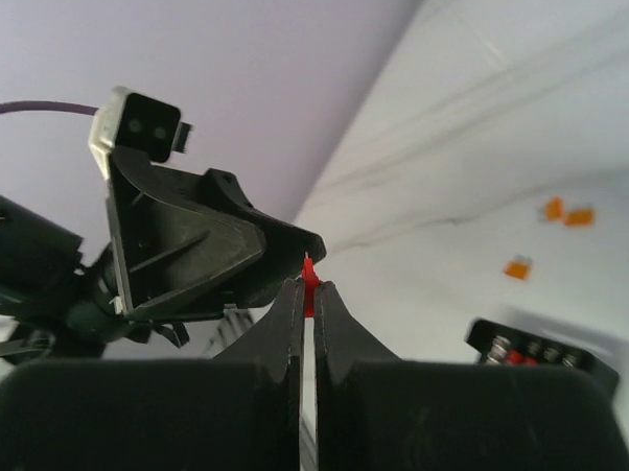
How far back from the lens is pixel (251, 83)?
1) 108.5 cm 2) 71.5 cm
2)
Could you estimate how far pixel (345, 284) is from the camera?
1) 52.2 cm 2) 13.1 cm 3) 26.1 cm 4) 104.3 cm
1)
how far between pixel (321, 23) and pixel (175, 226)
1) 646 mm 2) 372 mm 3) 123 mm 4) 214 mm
1)
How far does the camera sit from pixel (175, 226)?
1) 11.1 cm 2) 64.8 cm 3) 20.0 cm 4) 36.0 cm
3)
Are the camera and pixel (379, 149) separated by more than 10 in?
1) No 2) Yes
2)
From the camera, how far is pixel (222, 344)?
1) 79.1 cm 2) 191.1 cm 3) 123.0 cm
1)
